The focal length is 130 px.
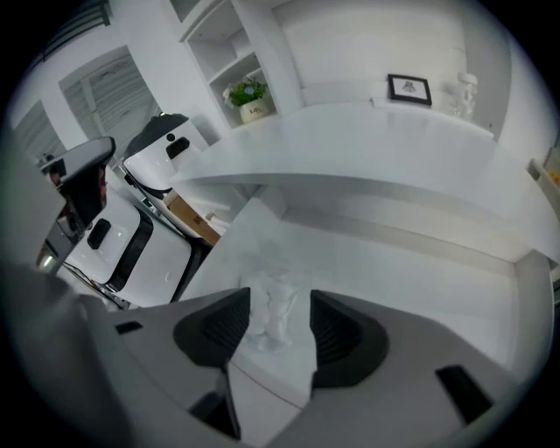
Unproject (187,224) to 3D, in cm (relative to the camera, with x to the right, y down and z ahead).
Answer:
(-46.3, -0.1, 57.0)

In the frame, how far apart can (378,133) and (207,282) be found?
291 mm

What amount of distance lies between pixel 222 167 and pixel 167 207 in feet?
1.600

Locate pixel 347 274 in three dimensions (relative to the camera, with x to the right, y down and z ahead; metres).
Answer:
(0.092, 0.069, 0.164)

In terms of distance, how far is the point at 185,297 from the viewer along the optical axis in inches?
4.93

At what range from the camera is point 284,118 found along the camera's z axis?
0.354 m

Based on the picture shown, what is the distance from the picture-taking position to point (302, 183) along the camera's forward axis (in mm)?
116

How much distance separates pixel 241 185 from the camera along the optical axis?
202 mm

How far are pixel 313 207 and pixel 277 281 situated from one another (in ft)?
0.469

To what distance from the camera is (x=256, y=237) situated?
212 millimetres

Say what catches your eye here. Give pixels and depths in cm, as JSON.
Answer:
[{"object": "crumpled white wad", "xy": [269, 307], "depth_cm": 15.9}]

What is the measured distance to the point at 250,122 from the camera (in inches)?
17.94

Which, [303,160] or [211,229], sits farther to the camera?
[211,229]

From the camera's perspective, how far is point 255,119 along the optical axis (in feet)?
1.475

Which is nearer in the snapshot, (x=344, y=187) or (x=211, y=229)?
(x=344, y=187)

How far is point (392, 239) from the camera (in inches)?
6.61

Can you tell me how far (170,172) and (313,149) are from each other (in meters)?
0.861

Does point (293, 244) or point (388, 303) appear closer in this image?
point (388, 303)
